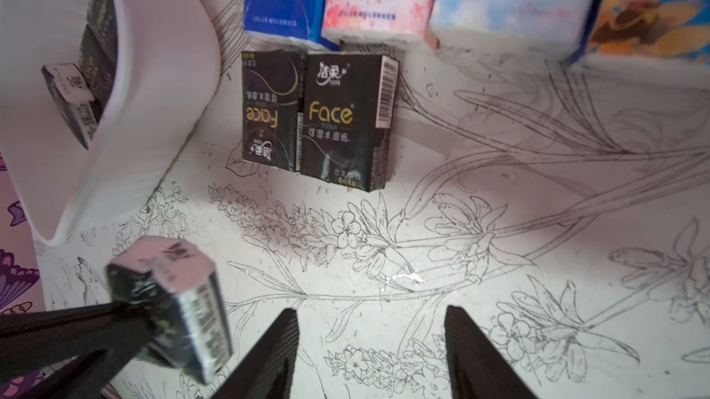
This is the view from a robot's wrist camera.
### In this picture, how far from the camera is the storage box at pixel (164, 64)? Use cm.
15.5

### Gripper-frame vertical error to the storage box at pixel (164, 64)? Use cm. Use signs: + is up.
7.2

### The gripper must shift which way to line up with the storage box at pixel (164, 64), left or right?
left

